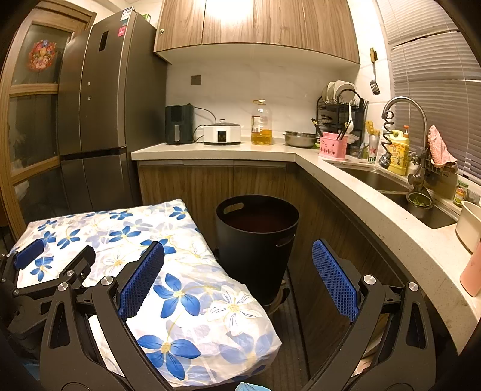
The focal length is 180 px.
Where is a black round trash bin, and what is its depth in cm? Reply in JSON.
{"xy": [256, 227], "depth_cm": 60.6}
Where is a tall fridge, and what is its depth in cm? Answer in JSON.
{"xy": [111, 105], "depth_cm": 75.6}
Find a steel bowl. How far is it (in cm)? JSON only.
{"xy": [294, 139], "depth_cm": 125.6}
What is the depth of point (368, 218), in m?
0.322
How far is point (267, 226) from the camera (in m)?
0.595
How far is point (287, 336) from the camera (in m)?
0.671
